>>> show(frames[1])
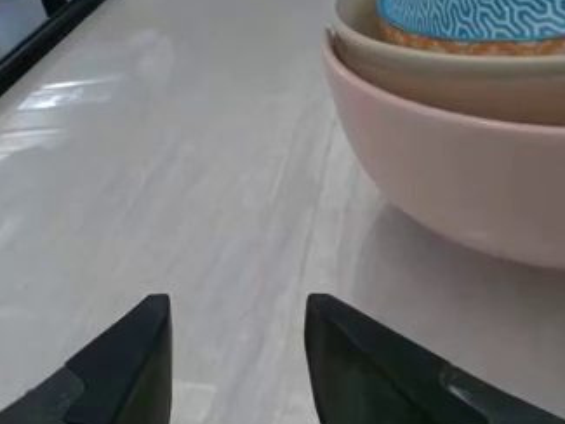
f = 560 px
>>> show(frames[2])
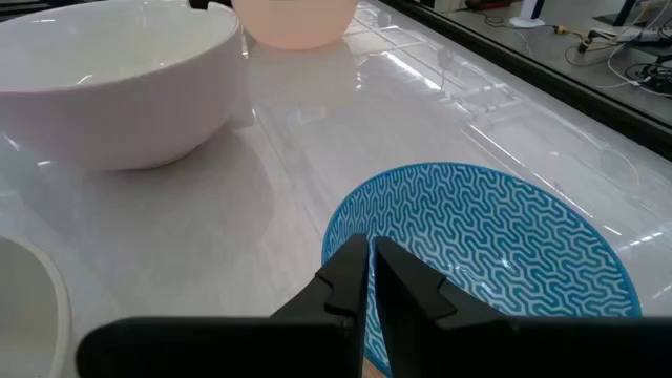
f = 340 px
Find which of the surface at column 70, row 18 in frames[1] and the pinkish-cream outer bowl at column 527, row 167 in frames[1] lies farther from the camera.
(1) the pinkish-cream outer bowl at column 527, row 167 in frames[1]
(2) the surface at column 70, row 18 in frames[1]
(2)
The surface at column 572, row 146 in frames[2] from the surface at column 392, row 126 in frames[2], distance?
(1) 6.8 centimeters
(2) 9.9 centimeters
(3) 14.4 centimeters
(3)
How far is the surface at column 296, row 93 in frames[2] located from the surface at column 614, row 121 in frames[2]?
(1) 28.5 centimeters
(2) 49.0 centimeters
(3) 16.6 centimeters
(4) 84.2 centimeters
(1)
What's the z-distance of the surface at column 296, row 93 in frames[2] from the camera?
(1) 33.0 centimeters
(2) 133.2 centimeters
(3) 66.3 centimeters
(1)
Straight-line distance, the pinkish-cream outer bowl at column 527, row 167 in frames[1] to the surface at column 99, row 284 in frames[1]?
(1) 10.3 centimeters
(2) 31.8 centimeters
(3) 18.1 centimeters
(3)
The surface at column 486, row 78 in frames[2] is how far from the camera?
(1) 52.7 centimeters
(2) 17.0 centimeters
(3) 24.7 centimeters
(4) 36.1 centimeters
(4)
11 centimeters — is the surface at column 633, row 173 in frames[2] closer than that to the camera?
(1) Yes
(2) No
(2)
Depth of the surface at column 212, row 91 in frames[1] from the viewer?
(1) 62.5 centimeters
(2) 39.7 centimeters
(2)
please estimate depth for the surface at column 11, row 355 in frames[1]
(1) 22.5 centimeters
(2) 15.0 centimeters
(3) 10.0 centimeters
(1)
